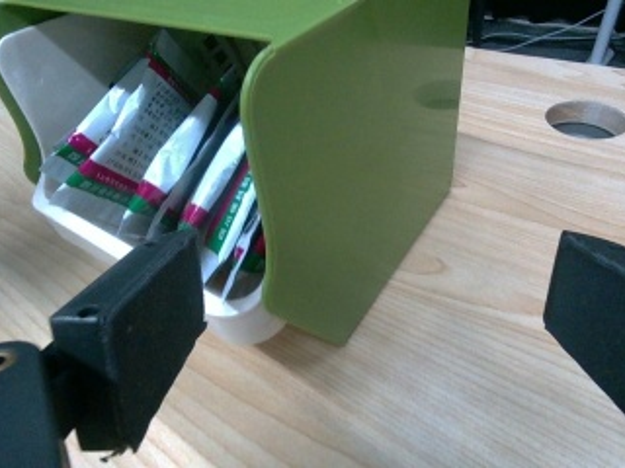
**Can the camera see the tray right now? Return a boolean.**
True

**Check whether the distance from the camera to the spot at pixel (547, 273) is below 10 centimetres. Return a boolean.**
False

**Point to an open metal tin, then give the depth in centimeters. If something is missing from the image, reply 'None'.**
None

